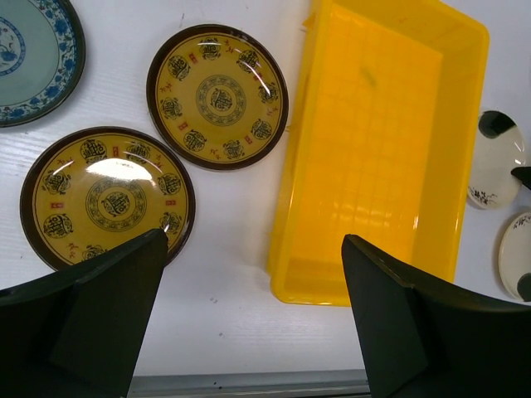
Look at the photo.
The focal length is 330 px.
**Suppose the image is mirrored so that its top and bottom trade places. Is the yellow plastic bin @ <382, 130> then on the left or right side?
1: left 2: right**
2

**Sorting the image centre and the blue-patterned plate @ <41, 32> by x ascending, which comes first, the object or the centre?
1: the object 2: the centre**
1

